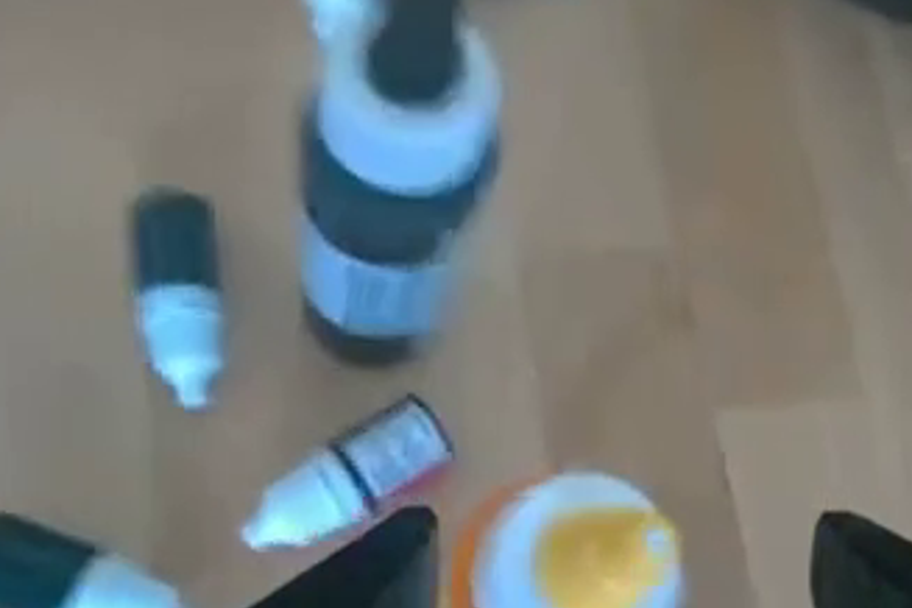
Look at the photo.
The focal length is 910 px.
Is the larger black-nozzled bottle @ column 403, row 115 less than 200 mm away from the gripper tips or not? Yes
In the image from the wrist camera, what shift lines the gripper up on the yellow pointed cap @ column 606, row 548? 2 mm to the left / 1 mm up
